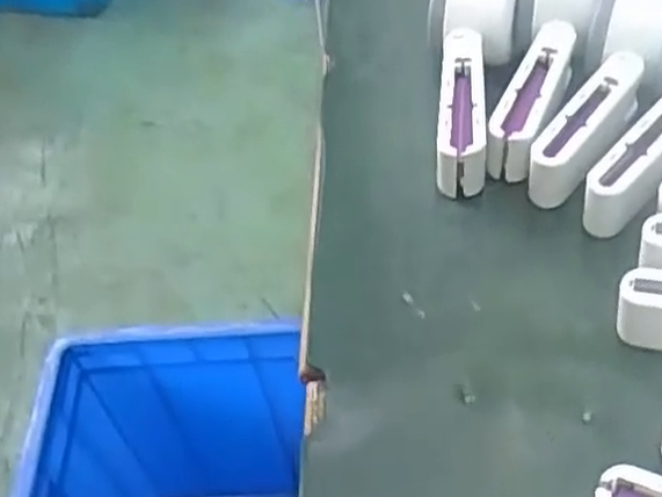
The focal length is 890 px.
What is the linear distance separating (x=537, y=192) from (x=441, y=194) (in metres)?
0.059

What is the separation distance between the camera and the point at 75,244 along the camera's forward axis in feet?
5.389

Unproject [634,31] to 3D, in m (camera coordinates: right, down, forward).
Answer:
(0.188, -0.133, 0.549)

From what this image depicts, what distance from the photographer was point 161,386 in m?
1.026

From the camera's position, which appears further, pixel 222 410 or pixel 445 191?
pixel 222 410

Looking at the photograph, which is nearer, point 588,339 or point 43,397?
point 588,339

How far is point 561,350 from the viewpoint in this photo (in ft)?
1.498

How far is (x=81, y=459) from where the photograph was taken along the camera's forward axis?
0.964 meters

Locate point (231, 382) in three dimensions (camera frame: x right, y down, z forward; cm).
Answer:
(-11.3, 15.4, 102.1)

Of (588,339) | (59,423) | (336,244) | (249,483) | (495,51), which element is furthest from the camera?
(249,483)

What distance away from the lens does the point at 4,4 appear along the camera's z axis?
7.058ft

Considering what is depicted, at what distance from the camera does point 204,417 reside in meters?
1.059

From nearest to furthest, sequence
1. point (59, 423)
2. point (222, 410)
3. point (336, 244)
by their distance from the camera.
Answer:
point (336, 244) < point (59, 423) < point (222, 410)

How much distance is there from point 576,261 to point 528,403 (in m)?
0.098

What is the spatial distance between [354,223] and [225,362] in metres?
0.514

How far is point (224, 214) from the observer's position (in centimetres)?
165.2

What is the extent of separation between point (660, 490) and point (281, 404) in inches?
28.20

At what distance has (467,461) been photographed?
0.420m

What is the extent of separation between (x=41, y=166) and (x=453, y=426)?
1.436 m

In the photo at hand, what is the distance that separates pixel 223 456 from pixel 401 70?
2.134 feet

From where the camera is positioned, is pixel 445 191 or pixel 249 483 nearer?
pixel 445 191

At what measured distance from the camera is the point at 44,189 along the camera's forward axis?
1684 mm

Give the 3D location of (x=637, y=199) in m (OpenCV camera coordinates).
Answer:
(0.169, -0.027, 0.481)
